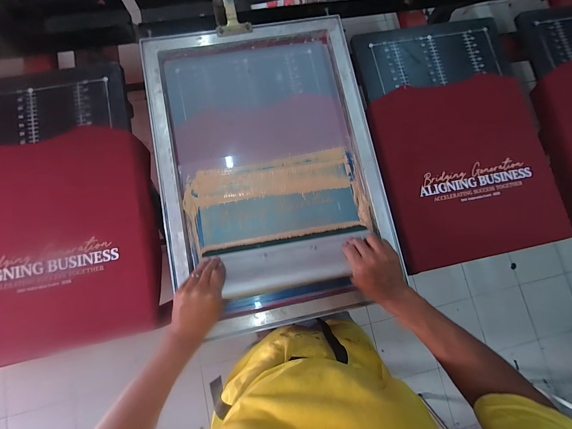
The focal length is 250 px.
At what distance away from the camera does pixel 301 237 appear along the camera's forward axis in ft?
1.72

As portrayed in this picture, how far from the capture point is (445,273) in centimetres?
134.0

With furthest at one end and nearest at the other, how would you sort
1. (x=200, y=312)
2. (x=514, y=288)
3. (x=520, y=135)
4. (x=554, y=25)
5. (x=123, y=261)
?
(x=514, y=288) > (x=554, y=25) > (x=520, y=135) > (x=123, y=261) > (x=200, y=312)

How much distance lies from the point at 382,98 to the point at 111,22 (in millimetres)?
674

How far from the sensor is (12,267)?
0.49 meters

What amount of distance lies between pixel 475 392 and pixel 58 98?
3.057 feet

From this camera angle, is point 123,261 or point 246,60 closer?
point 123,261

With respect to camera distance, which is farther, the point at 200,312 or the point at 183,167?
the point at 183,167

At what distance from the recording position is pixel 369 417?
24.1 centimetres

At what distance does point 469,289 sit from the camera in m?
1.32

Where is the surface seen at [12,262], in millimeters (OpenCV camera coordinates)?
(-542, 95, 488)

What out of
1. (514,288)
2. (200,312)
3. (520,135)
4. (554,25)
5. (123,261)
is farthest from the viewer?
(514,288)

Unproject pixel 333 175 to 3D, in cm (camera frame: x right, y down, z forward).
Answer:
(10.9, -8.9, 55.9)

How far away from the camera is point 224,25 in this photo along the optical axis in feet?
1.85

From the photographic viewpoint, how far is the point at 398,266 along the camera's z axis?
0.42 m

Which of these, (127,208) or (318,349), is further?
(127,208)

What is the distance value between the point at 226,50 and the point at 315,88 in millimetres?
228

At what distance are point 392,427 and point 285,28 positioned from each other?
0.73 metres

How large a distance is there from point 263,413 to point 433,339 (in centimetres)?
26.9

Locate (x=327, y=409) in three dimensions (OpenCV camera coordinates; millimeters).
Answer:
(46, 212, 268)

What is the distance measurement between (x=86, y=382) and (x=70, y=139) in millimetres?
1261

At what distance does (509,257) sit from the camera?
1.33m

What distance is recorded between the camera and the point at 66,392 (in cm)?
114.9
